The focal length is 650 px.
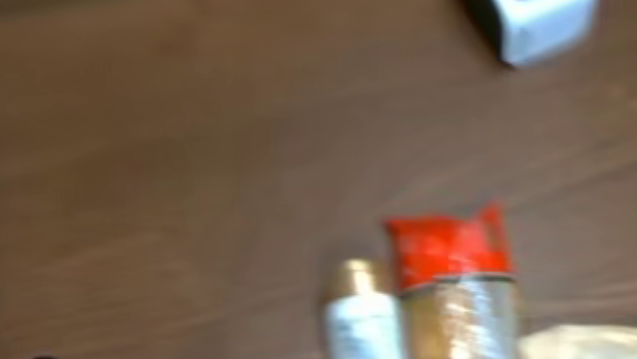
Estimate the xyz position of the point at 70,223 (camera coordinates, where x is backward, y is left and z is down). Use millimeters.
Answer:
(-528, 189, 33)

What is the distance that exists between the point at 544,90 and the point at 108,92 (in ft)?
1.246

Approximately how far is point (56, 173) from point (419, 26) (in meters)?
0.334

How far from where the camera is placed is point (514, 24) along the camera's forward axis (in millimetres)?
508

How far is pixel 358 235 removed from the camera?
50.2 centimetres

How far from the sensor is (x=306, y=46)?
587 mm

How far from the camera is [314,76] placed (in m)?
0.572

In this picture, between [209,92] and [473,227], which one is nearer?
[473,227]

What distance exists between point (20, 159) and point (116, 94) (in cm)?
9.1

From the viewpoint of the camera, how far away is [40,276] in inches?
20.13

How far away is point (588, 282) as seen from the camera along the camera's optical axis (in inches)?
18.41

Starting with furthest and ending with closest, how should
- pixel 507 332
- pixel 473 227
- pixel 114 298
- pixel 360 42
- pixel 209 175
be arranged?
pixel 360 42
pixel 209 175
pixel 114 298
pixel 473 227
pixel 507 332

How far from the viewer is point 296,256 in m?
0.499

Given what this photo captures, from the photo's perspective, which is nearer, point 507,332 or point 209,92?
point 507,332

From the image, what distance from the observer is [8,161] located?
0.559 metres

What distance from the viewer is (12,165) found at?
556 mm

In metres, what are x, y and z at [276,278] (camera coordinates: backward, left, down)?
(-0.492, 0.029, 0.074)

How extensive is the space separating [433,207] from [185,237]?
19.3 centimetres

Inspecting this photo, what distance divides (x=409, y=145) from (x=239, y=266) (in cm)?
16.8

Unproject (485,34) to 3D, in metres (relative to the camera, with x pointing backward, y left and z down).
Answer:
(-0.577, -0.154, -0.134)

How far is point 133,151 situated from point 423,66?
256mm

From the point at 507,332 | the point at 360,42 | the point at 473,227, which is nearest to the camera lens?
the point at 507,332

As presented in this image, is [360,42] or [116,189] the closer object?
[116,189]
